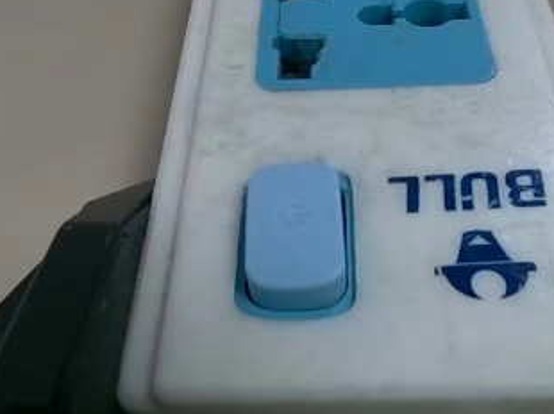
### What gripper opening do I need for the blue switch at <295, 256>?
Somewhere near 11mm.

